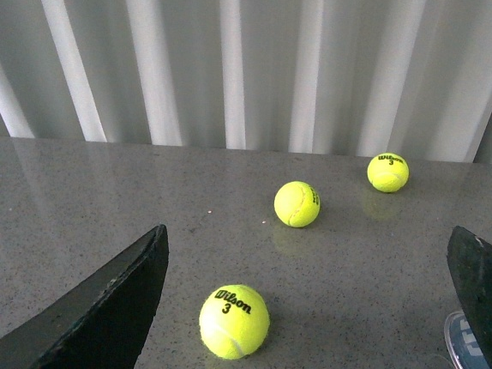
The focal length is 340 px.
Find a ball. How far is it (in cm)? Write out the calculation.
Position in the image: (235, 321)
Edge pixels: (200, 332), (267, 310)
Span in pixels = √((267 - 200)² + (332 - 310)²) = 71 px
Real span ≈ 6.6 cm
Depth = focal length × real span / span in pixels = 340 × 6.6 / 71 = 31.6 cm
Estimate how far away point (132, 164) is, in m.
0.646
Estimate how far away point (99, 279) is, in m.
0.074
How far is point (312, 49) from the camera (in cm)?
59.6
